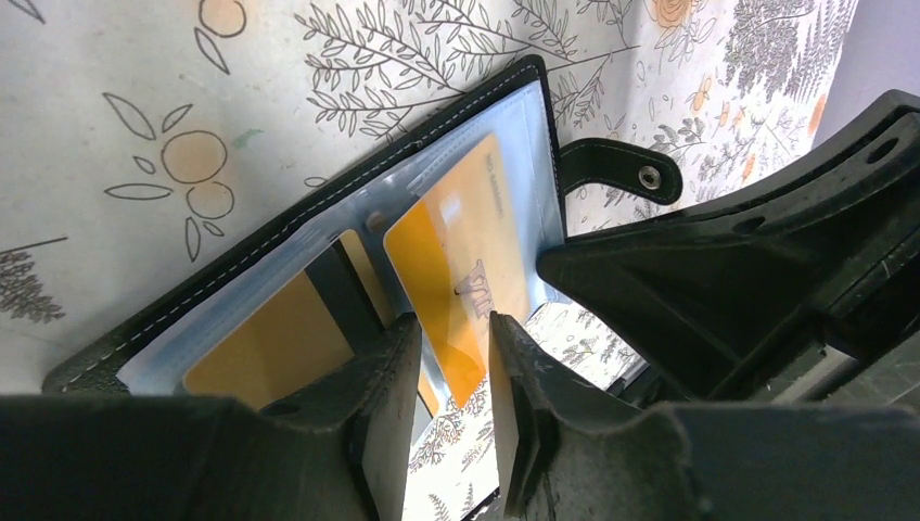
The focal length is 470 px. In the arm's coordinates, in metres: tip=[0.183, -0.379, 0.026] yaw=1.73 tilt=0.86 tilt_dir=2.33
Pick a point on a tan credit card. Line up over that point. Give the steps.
Tan credit card: pixel (451, 246)
Going straight down, the gripper lands at: (443, 317)
Gap right in the image ≈ 0.004 m
Gap up in the image ≈ 0.024 m
Image right, in the arm's axes = (cos(yaw), sin(yaw)) = (cos(1.73), sin(1.73)) = (-0.159, 0.987)
Image up, in the arm's axes = (-sin(yaw), cos(yaw)) = (-0.987, -0.159)
Move = gap right × image right + gap up × image up = 0.004 × (-0.159, 0.987) + 0.024 × (-0.987, -0.159) = (-0.024, 0.000) m
New position = tip + move = (0.183, -0.379) + (-0.024, 0.000) = (0.159, -0.379) m
Length of the move = √((-0.024)² + 0.000²) = 0.024 m
Lined up before the move (within 0.02 m)? 0.024 ≥ 0.02, so no
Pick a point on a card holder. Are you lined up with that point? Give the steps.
Card holder: pixel (359, 203)
Going straight down, the gripper lands at: (443, 317)
Gap right in the image ≈ -0.024 m
Gap up in the image ≈ 0.042 m
Image right, in the arm's axes = (cos(yaw), sin(yaw)) = (cos(1.73), sin(1.73)) = (-0.159, 0.987)
Image up, in the arm's axes = (-sin(yaw), cos(yaw)) = (-0.987, -0.159)
Move = gap right × image right + gap up × image up = -0.024 × (-0.159, 0.987) + 0.042 × (-0.987, -0.159) = (-0.038, -0.030) m
New position = tip + move = (0.183, -0.379) + (-0.038, -0.030) = (0.145, -0.409) m
Length of the move = √((-0.038)² + (-0.030)²) = 0.048 m
Lined up (within 0.02 m)? 0.048 ≥ 0.02, so no
